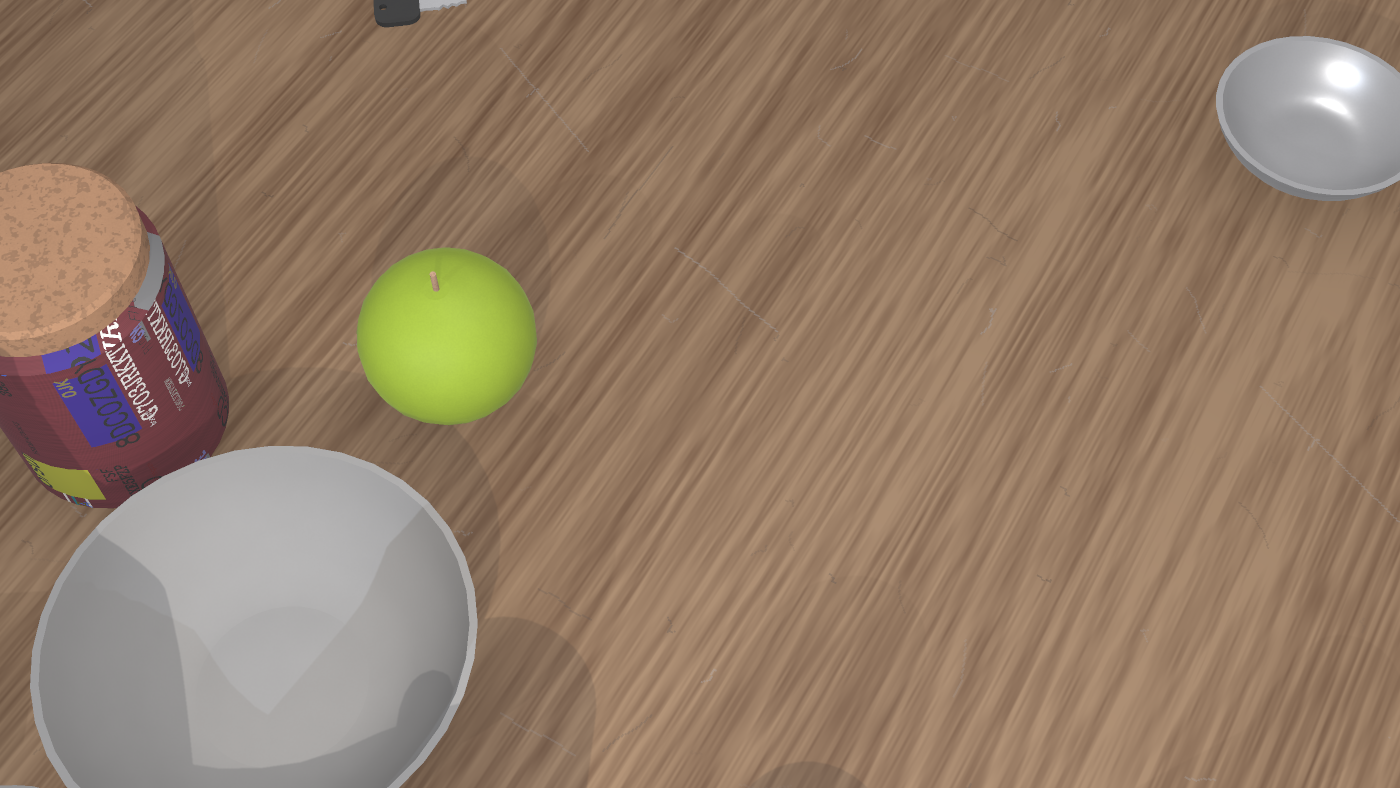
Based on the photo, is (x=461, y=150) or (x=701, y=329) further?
(x=461, y=150)

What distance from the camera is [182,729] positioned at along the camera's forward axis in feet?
2.118

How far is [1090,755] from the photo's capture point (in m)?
0.644

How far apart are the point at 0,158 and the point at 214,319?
147 mm

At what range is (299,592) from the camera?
675 millimetres

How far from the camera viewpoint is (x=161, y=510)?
0.655 meters

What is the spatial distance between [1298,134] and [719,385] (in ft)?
1.001

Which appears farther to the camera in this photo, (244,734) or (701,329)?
(701,329)

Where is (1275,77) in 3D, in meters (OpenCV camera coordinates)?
(0.273, -0.150, 0.806)

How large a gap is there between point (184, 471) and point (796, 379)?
255mm

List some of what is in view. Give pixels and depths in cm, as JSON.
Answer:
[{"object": "bowl", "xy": [256, 630], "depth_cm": 66.8}]

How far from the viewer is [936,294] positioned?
75.6 centimetres

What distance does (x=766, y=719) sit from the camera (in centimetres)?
65.2

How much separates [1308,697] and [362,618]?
369 millimetres

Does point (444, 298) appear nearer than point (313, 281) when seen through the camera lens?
Yes

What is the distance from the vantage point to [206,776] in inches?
25.00

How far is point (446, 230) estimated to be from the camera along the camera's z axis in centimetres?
77.6

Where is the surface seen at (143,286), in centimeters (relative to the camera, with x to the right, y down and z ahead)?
(-20.4, -3.9, 62.4)
